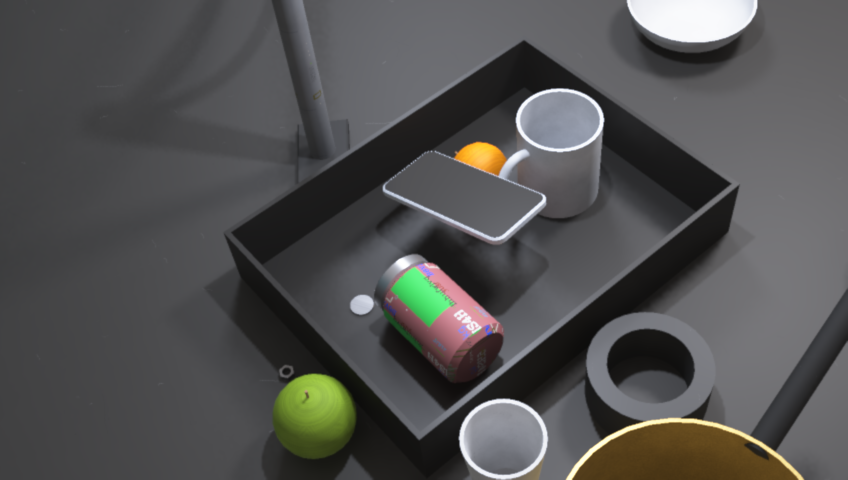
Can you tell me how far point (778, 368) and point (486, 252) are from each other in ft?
0.987

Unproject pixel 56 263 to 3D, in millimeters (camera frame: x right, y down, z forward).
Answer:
(-390, 25, 1099)

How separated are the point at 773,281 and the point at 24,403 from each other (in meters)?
0.734

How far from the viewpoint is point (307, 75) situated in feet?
3.411

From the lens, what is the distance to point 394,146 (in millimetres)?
1099

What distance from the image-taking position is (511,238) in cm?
106.4

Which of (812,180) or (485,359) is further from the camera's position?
(812,180)

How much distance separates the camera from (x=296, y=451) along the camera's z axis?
901mm

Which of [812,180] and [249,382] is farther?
[812,180]

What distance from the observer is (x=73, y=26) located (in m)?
1.338

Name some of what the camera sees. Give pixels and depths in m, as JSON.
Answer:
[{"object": "coin", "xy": [361, 305], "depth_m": 1.027}, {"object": "jar", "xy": [439, 318], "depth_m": 0.931}]

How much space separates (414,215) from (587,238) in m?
0.182

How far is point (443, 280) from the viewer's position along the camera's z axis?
0.961 metres

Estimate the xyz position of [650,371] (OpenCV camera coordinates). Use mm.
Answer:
(210, 122, 960)

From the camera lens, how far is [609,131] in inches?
43.63

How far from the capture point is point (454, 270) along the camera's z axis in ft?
3.430

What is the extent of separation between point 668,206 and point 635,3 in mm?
295
